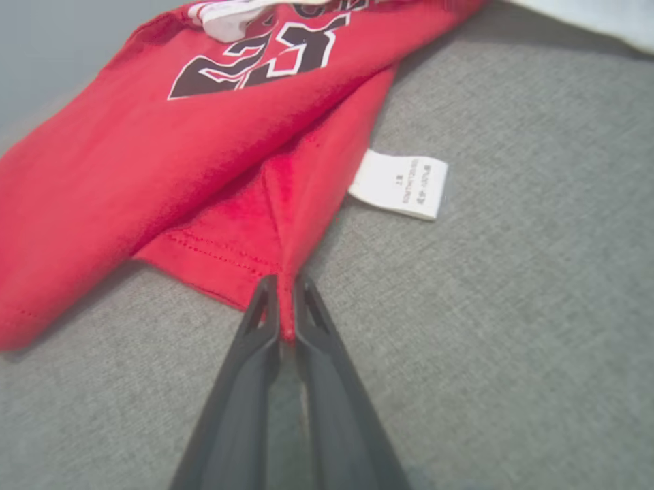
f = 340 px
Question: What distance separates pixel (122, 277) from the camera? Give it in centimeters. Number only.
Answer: 11.9

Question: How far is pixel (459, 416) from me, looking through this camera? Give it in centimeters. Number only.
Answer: 9.1

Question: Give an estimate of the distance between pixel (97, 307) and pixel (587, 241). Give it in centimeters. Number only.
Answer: 16.4

